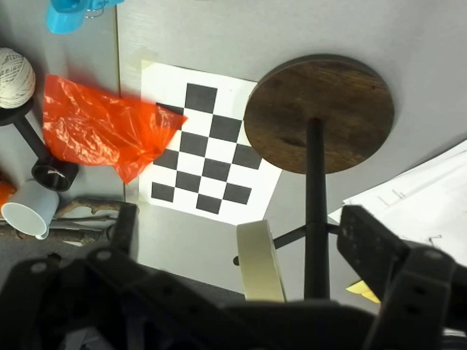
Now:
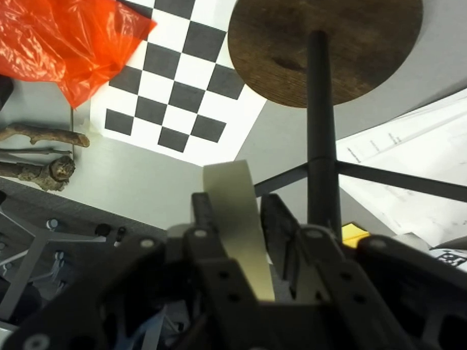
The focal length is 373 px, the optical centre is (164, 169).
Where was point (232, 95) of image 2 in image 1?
[253, 166]
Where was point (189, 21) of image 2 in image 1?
[212, 114]
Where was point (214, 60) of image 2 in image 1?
[235, 141]
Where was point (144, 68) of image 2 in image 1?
[180, 150]
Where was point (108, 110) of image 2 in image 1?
[153, 183]
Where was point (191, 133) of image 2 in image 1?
[223, 198]
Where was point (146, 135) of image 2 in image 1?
[186, 201]
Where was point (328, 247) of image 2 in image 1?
on the gripper
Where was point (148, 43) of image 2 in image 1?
[182, 132]
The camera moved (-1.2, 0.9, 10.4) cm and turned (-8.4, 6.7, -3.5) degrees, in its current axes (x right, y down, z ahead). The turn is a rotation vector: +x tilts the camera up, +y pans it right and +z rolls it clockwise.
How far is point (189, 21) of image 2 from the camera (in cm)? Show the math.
In image 1: (212, 114)
Lens distortion: small
With the camera's turn undone = (212, 114) rotated by (8.4, -6.7, 3.5) degrees = (174, 59)
Parallax in y = 59 - 21 = 38 px
Pixels from centre = 59 - 169 = -110 px
Depth = (focal length * move down - pixels from centre * move ahead) / parallax = (373 * 0.9 - (-110) * 10.4) / 38 = (335.7 - (-1144)) / 38 = 1479.7 / 38 = 38.9 cm
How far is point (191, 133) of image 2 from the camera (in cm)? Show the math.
In image 1: (223, 198)
Lens distortion: small
With the camera's turn undone = (223, 198) rotated by (8.4, -6.7, 3.5) degrees = (179, 145)
Parallax in x = 179 - 191 = -12 px
Pixels from centre = 179 - 164 = 15 px
Depth = (focal length * move right - pixels from centre * move ahead) / parallax = (373 * (-1.2) - 15 * 10.4) / (-12) = (-447.6 - 156) / (-12) = -603.6 / (-12) = 50.3 cm
